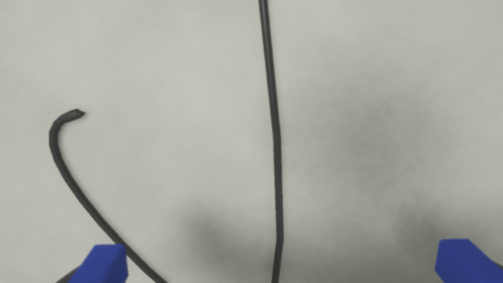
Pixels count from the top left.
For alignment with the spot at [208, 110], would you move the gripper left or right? The answer is left.
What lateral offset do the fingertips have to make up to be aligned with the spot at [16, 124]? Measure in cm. It's 9.8 cm left.
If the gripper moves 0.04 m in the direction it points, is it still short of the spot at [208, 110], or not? yes
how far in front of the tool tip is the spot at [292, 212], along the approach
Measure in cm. 5.2 cm or so.
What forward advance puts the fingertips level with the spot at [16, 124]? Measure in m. Around 0.052 m forward.
